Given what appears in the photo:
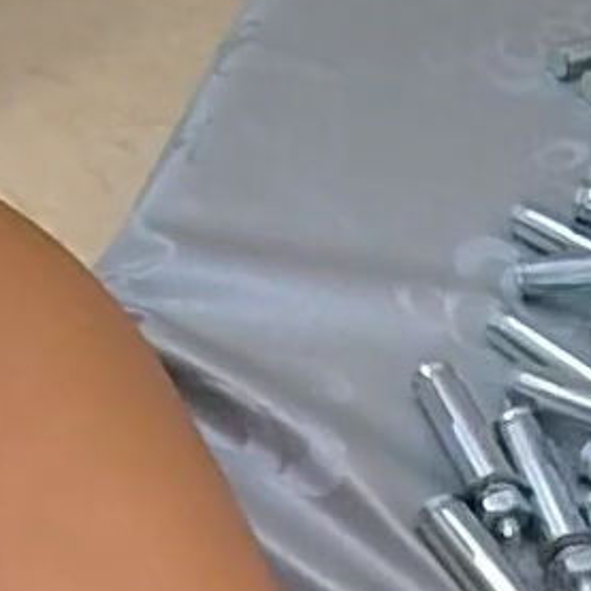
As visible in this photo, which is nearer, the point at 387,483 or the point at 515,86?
the point at 387,483

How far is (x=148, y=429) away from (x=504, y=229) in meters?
0.165

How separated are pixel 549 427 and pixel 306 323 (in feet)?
0.252

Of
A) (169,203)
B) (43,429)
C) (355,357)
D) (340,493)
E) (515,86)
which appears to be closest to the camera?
(43,429)

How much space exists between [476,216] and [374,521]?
0.392ft

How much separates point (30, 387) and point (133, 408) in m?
0.021

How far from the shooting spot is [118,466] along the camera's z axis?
22.7cm

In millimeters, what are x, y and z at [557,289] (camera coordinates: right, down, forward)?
(76, -2, 343)

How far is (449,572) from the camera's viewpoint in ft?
0.929

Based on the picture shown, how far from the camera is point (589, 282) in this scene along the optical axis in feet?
1.112

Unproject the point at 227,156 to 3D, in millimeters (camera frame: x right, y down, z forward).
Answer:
(-23, -46, 401)

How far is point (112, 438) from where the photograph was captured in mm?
234

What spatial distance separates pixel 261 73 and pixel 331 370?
0.486 feet

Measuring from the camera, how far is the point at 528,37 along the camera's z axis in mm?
441

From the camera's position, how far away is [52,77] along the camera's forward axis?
1754 millimetres

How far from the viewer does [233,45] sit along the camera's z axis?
1.437ft

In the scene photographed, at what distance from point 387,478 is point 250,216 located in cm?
11.0

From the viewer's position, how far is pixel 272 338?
340 millimetres

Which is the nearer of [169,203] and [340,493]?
[340,493]

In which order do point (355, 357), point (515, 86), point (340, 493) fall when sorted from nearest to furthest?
point (340, 493)
point (355, 357)
point (515, 86)

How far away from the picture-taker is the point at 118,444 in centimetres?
23.2

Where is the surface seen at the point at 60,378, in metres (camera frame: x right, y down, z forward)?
(-0.048, 0.017, 0.249)

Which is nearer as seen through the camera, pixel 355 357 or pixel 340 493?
pixel 340 493
